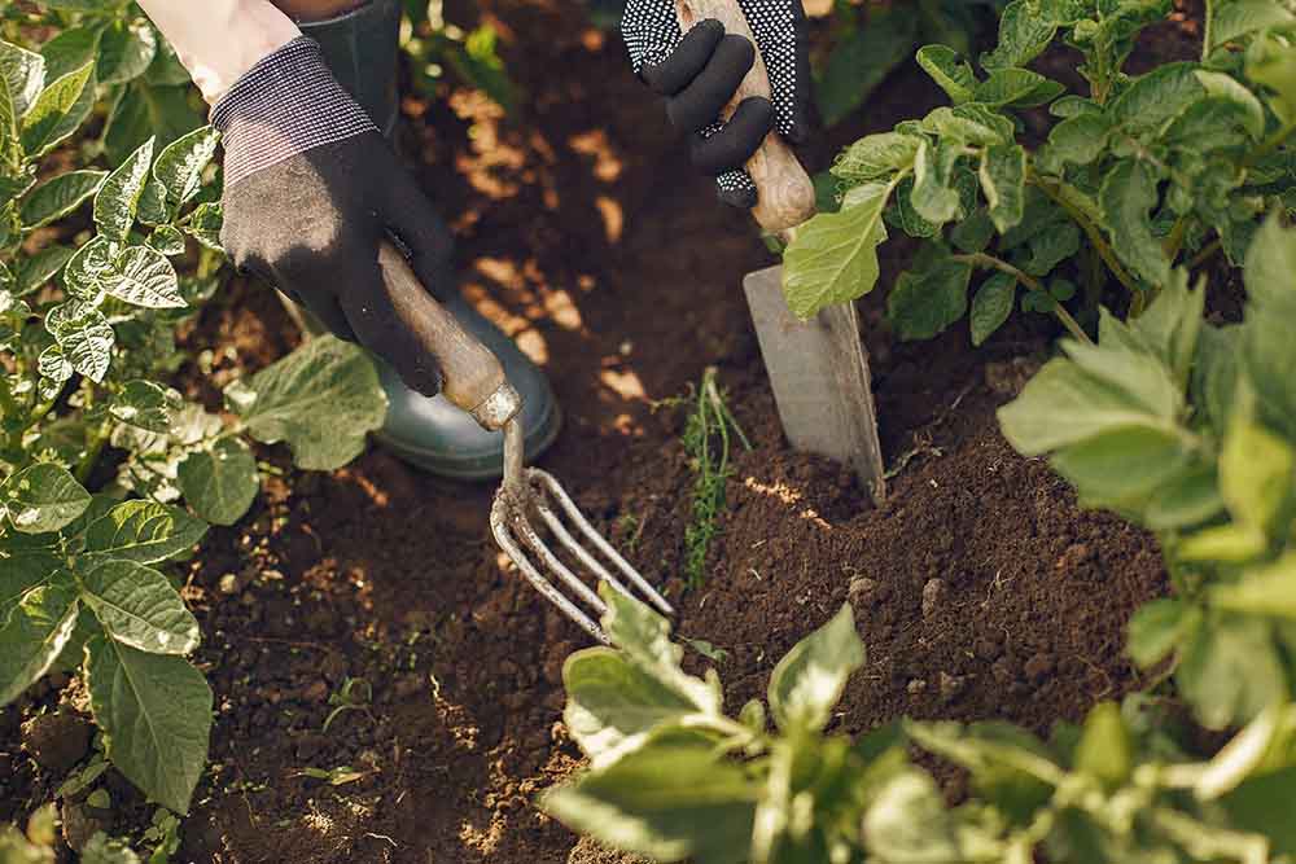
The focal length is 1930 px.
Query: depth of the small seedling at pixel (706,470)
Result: 114.9 centimeters
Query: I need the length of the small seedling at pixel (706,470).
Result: 13.2 centimeters
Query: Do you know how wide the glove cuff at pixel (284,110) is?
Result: 6.8 centimeters
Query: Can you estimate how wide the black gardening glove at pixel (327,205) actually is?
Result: 10.0 centimeters
